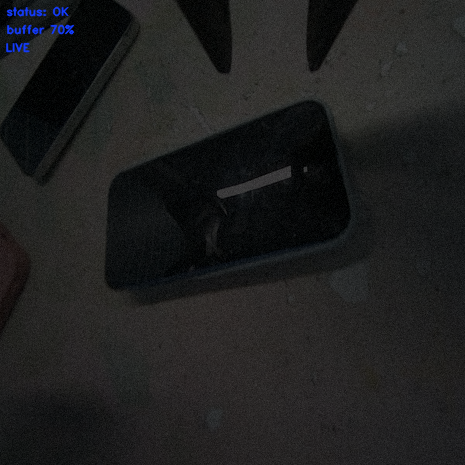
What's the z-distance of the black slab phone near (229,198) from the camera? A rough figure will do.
~14 cm.

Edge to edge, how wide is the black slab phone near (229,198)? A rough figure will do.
~7 cm.

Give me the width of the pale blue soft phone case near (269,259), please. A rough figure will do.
~7 cm.

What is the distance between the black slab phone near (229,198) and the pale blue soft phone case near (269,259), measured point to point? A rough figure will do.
~4 cm.

